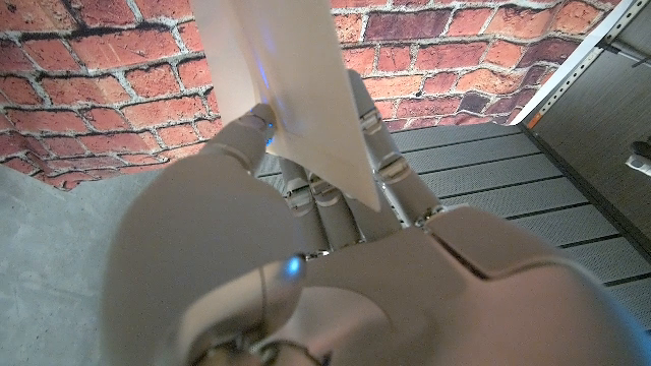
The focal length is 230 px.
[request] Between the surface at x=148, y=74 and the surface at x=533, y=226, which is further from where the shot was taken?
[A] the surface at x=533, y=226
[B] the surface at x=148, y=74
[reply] [A] the surface at x=533, y=226
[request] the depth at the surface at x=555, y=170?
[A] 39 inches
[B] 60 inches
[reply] [B] 60 inches
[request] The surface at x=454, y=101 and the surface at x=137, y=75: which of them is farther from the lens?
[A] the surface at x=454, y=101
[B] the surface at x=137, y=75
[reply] [A] the surface at x=454, y=101
